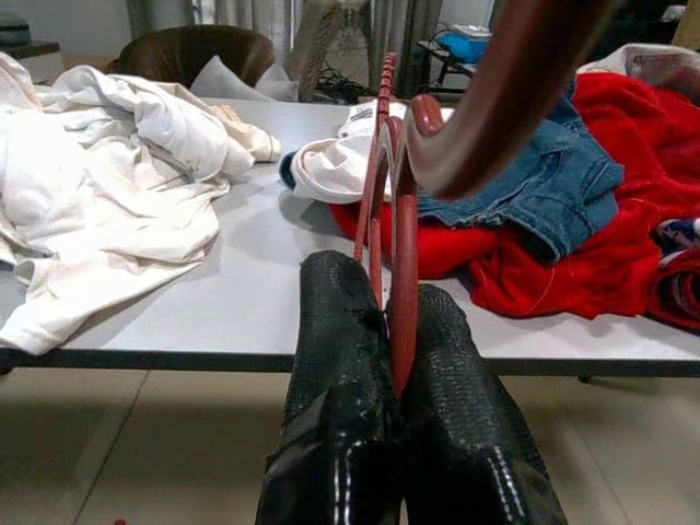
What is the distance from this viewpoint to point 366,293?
0.253 ft

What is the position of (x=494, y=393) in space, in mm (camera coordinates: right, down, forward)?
(20, 19, 62)

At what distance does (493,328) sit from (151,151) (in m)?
0.340

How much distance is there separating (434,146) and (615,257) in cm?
31.2

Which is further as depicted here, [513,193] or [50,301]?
[513,193]

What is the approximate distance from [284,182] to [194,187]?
0.100 m

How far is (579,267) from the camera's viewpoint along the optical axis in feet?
1.024

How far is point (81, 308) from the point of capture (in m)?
0.267

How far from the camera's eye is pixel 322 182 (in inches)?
14.47

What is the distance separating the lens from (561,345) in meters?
0.293

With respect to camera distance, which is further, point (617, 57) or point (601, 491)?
point (601, 491)

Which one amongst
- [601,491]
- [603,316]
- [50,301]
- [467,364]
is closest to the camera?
[467,364]

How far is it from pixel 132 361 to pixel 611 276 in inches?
12.73

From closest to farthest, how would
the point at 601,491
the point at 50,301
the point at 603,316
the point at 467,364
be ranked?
the point at 467,364, the point at 50,301, the point at 603,316, the point at 601,491

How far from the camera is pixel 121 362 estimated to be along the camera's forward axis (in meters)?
0.258

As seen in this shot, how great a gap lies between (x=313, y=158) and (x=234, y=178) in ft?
0.460

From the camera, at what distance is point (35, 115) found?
0.381 m

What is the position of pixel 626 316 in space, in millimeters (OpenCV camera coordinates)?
(202, 43, 322)

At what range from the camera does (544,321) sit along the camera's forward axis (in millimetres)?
312

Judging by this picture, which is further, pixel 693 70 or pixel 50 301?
pixel 693 70

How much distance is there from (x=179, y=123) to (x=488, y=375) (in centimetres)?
41.7

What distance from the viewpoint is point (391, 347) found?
70 mm

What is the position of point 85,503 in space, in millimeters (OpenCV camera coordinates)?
(-517, 483, 867)
